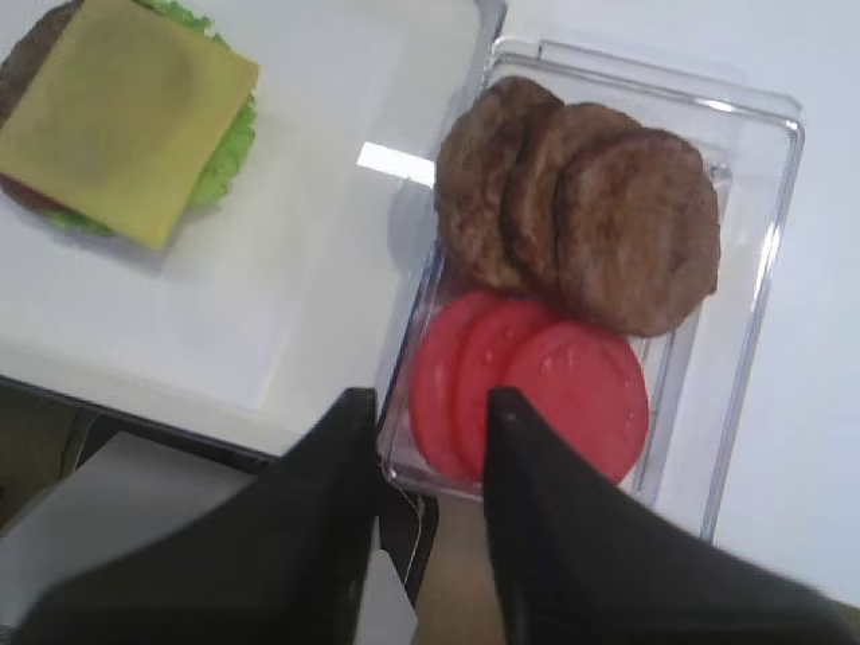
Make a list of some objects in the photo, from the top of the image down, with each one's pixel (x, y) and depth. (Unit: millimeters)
brown burger patty: [26, 59]; 282 mm
yellow cheese slice: [118, 126]; 277 mm
clear plastic tray: [749, 140]; 290 mm
brown burger patty: [475, 161]; 256 mm
green lettuce leaf: [214, 182]; 295 mm
red tomato slice: [19, 192]; 286 mm
brown burger patty: [527, 210]; 261 mm
brown burger patty: [638, 241]; 275 mm
red tomato slice: [493, 339]; 274 mm
red tomato slice: [436, 364]; 264 mm
red tomato slice: [586, 382]; 287 mm

